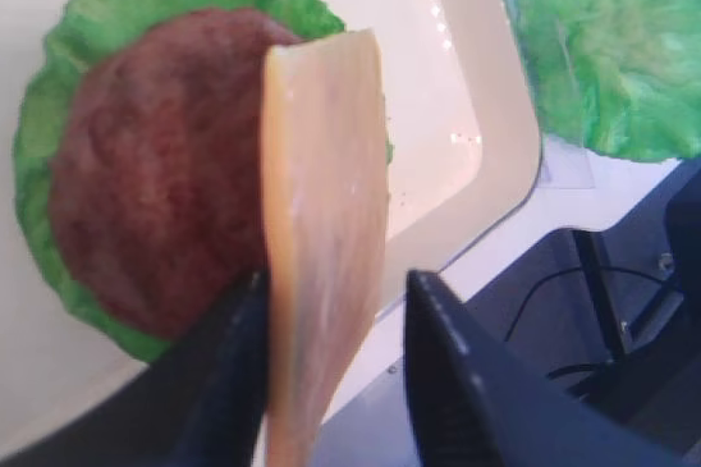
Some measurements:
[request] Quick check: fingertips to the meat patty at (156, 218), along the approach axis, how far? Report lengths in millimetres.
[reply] Something like 25 millimetres.
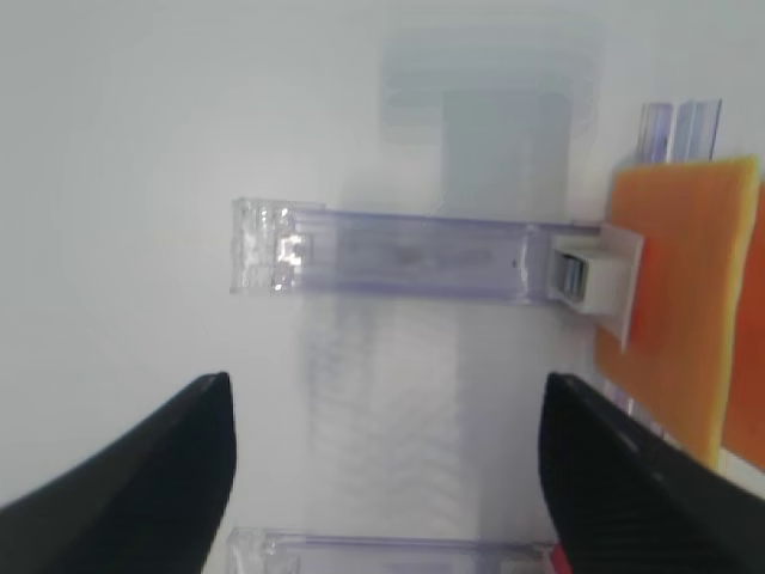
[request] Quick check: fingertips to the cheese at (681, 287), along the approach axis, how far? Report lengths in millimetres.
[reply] Something like 58 millimetres.
